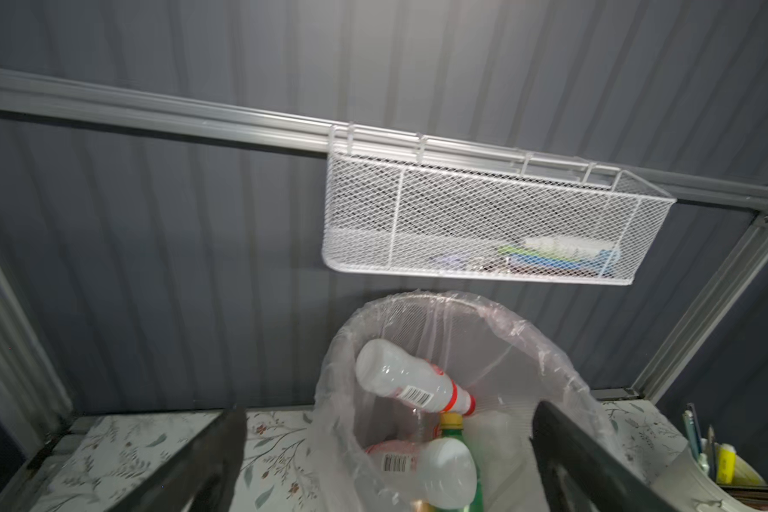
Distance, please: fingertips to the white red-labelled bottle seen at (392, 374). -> 0.241 m
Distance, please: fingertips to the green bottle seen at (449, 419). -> 0.338 m
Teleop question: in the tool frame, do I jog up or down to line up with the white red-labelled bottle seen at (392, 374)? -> down
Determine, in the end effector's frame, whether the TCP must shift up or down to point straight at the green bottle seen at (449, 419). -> down
